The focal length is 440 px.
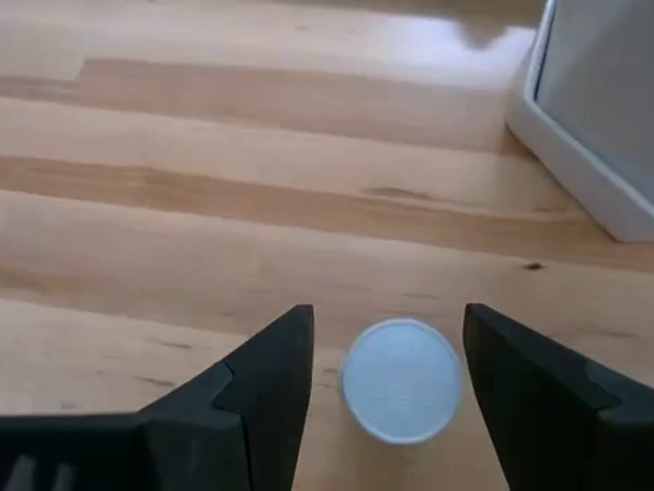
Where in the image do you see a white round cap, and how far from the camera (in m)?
(402, 379), 0.094 m

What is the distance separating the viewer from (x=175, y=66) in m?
0.21

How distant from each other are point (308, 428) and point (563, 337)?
9.8 centimetres

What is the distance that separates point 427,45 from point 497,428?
0.596 ft

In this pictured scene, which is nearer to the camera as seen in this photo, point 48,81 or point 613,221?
point 613,221

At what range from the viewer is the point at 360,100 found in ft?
0.65

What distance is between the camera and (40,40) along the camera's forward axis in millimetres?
221

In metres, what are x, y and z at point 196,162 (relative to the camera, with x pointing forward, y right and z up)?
(0.192, -0.055, 0.035)

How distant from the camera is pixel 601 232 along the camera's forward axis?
171 mm

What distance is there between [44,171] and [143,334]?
88 mm

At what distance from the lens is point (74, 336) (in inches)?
6.62

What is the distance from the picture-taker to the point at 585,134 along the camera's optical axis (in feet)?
0.50

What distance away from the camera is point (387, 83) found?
20.2 centimetres

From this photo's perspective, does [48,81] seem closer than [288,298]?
No

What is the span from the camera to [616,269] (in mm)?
165

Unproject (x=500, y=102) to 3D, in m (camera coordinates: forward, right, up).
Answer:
(0.195, 0.079, 0.065)

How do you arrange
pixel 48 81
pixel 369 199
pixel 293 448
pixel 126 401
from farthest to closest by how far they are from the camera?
pixel 48 81 > pixel 369 199 > pixel 126 401 > pixel 293 448

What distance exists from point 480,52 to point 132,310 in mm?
190
